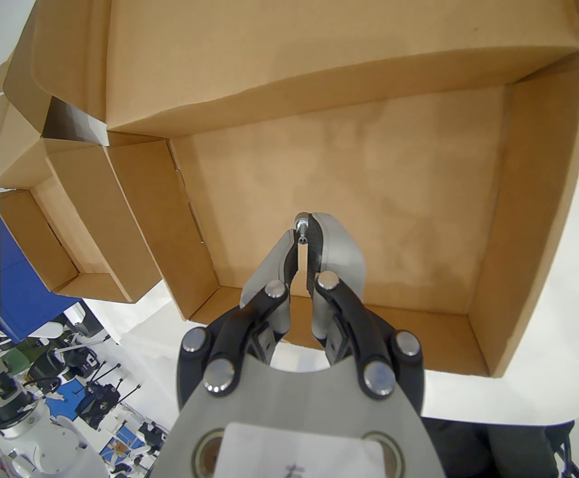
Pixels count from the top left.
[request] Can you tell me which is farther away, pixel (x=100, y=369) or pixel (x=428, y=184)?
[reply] My answer is pixel (x=100, y=369).
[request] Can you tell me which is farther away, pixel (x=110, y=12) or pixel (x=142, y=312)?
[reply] My answer is pixel (x=142, y=312).
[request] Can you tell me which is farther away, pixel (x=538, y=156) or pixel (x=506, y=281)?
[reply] My answer is pixel (x=506, y=281).
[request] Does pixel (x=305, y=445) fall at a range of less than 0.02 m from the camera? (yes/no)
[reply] no
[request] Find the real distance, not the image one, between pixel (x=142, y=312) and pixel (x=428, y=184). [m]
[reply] Roughly 0.543 m in a straight line.
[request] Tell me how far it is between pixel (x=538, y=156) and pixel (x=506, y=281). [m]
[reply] 0.089 m or so.
